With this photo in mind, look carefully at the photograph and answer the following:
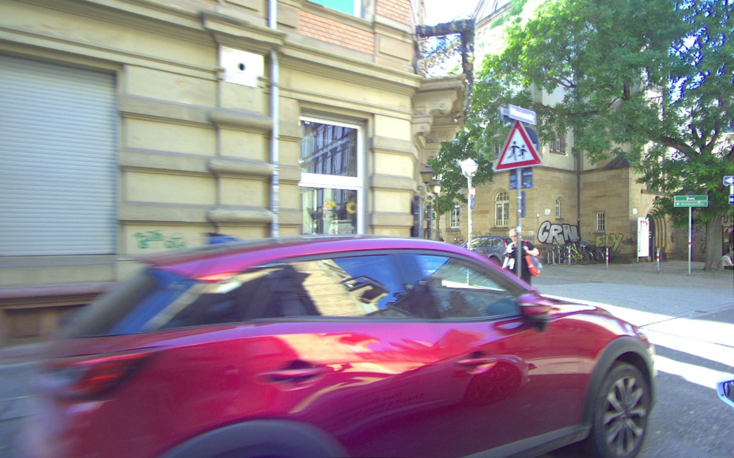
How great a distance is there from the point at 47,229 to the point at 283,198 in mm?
2972

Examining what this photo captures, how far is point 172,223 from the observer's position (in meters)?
5.09

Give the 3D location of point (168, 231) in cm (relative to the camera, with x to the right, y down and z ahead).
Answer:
(-271, 0, 507)

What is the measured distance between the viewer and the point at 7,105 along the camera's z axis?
14.6 feet

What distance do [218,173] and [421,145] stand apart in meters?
5.60

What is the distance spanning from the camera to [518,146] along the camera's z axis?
5.81 metres

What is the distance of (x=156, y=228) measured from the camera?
16.4 feet

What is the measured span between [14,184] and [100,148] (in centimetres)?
98

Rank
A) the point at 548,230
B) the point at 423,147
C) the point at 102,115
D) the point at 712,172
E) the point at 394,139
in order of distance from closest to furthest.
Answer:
the point at 102,115 < the point at 394,139 < the point at 423,147 < the point at 712,172 < the point at 548,230

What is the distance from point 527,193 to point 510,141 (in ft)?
53.8

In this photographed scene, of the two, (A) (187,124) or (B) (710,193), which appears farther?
(B) (710,193)

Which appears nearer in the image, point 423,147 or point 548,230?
point 423,147

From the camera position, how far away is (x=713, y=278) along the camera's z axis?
12.7 metres

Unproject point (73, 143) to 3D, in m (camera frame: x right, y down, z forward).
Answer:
(-3.76, -1.08, 4.78)

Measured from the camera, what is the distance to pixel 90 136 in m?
4.83

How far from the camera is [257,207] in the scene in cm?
549

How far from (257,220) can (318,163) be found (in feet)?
14.5

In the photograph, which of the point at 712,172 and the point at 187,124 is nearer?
the point at 187,124

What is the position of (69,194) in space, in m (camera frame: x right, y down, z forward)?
(-3.79, -0.45, 4.74)

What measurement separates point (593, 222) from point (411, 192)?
61.7 feet

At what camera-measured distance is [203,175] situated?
528 centimetres

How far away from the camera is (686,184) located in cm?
1606

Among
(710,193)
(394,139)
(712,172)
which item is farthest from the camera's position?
(710,193)
